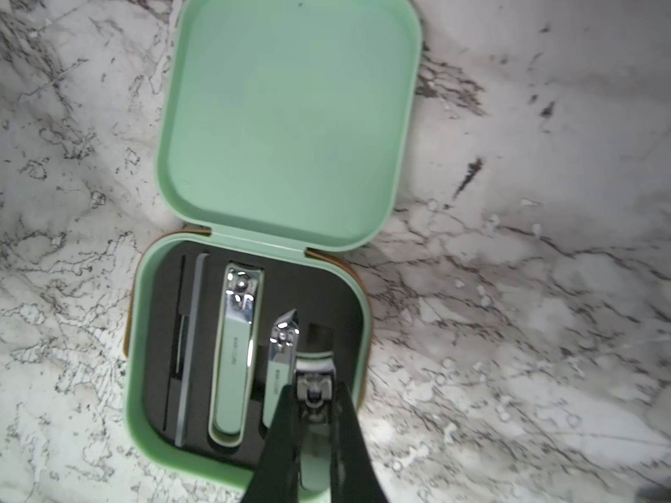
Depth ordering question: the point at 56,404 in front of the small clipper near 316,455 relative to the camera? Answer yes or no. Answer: no
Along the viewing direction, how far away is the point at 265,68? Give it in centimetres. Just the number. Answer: 12.8
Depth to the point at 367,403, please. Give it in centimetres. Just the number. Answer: 14.3
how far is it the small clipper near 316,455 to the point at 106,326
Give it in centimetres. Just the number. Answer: 13.1
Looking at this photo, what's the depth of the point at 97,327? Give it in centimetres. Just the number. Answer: 14.5
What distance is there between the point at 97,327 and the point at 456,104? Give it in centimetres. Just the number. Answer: 21.0
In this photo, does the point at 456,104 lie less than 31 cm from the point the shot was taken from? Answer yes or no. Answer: yes
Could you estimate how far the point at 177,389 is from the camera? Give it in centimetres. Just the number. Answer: 13.2
